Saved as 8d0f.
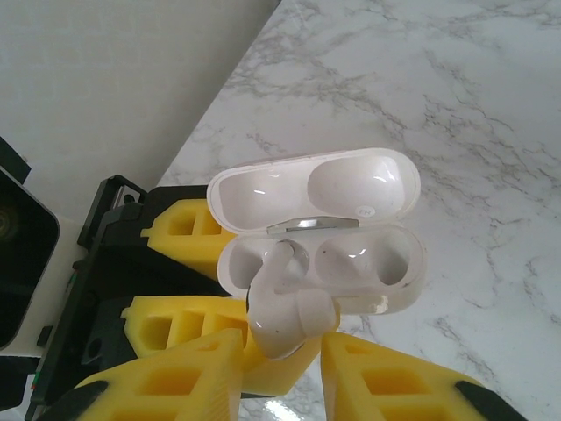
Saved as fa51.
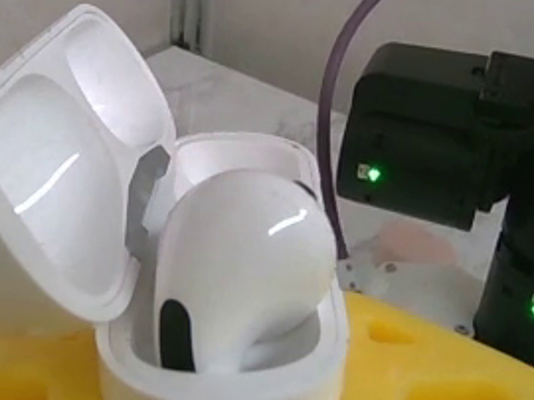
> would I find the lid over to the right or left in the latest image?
Left
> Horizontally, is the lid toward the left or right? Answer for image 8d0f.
Right
